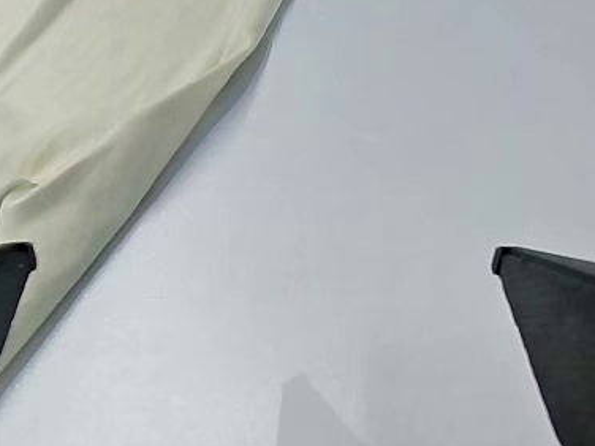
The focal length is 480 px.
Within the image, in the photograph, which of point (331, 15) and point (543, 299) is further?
point (331, 15)

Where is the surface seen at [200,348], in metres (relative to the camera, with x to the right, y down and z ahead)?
(-0.030, 0.038, 0.145)

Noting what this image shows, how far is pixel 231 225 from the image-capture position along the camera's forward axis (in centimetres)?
16.5

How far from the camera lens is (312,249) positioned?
151 millimetres

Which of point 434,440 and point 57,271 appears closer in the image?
point 434,440

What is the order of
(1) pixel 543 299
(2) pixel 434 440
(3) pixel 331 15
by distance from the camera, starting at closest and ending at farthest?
(1) pixel 543 299
(2) pixel 434 440
(3) pixel 331 15

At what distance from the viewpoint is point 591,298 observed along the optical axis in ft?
0.23

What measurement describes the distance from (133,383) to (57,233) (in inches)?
2.64

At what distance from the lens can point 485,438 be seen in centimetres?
11.1

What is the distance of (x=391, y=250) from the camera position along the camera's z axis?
5.60 inches

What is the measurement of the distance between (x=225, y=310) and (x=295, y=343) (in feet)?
0.09

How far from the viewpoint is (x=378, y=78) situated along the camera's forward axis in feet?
0.58

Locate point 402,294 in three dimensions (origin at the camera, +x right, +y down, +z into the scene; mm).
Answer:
(29, 20, 135)

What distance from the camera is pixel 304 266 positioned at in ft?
0.49

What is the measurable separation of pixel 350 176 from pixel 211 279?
0.188 ft

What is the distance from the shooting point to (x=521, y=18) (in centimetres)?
17.1

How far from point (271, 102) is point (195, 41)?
0.06 meters

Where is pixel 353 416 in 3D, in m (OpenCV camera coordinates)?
(0.014, 0.049, 0.122)

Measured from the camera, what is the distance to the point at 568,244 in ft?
0.42

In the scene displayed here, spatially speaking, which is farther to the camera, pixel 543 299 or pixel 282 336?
pixel 282 336

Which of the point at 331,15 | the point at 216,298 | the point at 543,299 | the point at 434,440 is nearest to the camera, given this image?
the point at 543,299

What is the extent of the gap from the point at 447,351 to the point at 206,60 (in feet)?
0.52

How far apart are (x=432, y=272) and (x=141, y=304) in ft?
0.31
